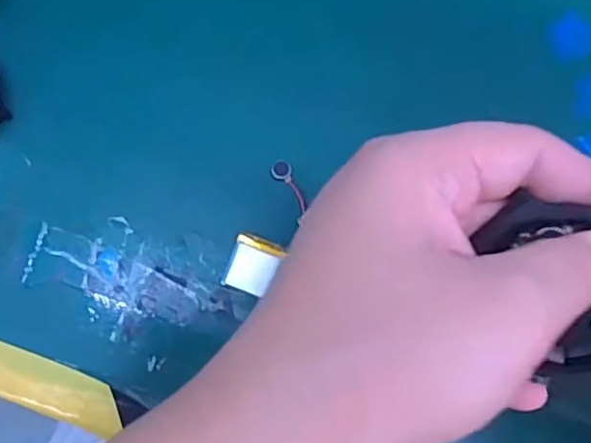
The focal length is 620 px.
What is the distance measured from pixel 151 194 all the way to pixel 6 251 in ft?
0.213

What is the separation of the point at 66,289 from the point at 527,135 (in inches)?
6.63

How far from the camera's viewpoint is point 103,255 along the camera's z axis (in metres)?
0.243

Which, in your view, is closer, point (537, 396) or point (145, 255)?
point (537, 396)

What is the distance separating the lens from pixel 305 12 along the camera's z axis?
278 millimetres

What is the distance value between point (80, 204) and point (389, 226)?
0.141 metres

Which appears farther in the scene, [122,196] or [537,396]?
[122,196]

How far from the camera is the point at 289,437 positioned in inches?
5.26

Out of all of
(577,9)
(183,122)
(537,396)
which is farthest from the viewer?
(577,9)

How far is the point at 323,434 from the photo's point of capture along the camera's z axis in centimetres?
13.4

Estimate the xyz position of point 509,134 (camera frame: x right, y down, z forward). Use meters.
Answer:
(0.054, -0.023, 0.183)

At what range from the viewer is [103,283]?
241 mm

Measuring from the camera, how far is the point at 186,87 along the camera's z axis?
265mm

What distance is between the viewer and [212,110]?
0.265 m

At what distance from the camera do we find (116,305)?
0.240 meters

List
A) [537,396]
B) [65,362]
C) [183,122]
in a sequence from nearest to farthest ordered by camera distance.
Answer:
[537,396] → [65,362] → [183,122]

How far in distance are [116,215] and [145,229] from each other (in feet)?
0.044

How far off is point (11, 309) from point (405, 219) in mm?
161

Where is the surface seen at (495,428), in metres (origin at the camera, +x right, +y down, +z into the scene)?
(0.074, 0.081, 0.264)

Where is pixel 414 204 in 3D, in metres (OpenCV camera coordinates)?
(0.027, -0.004, 0.162)

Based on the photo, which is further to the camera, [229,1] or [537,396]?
[229,1]

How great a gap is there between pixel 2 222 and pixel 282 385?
160mm

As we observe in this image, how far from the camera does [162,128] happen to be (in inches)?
10.20
